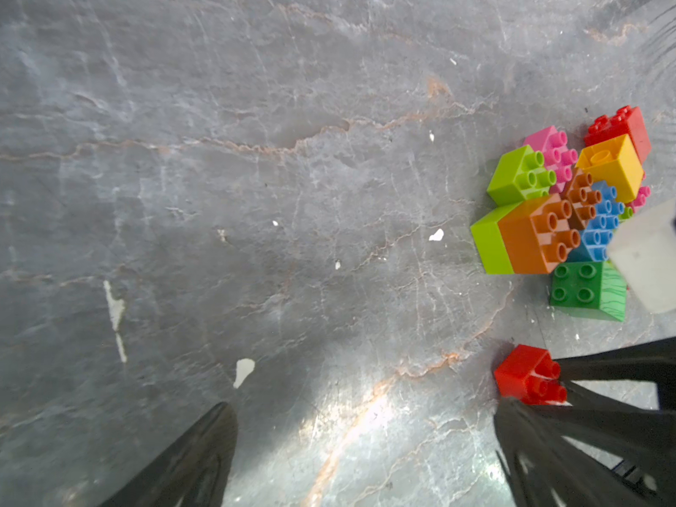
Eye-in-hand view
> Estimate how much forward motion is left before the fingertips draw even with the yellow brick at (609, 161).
The yellow brick at (609, 161) lies ahead of the gripper tips, along the gripper axis, by 17.5 cm.
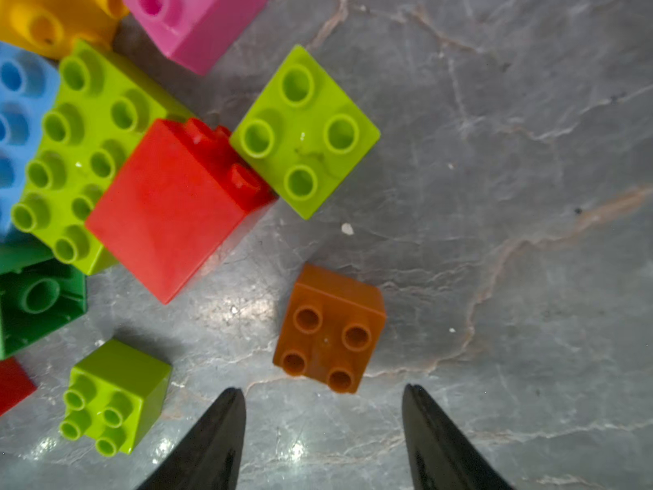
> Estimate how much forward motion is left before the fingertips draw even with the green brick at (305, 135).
The green brick at (305, 135) lies ahead of the gripper tips, along the gripper axis, by 1.7 cm.
